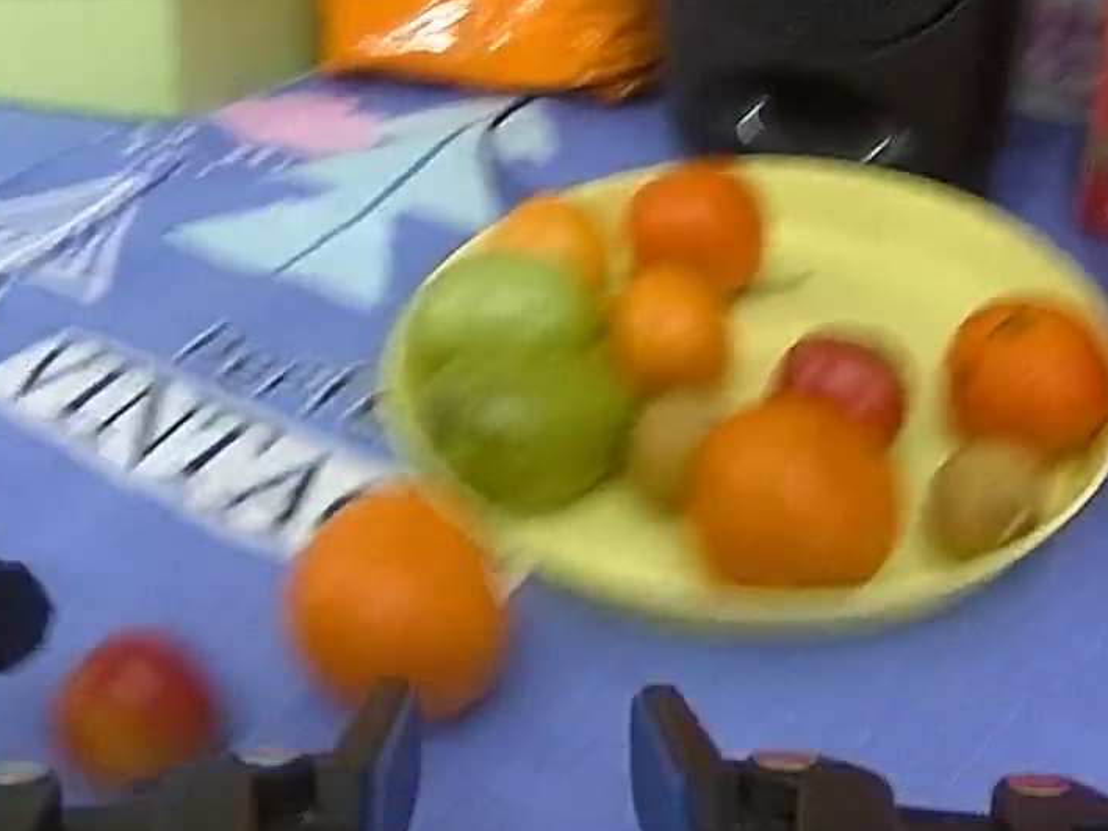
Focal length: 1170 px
* **estimated width of the large orange at pixel (791, 484):** 4 cm
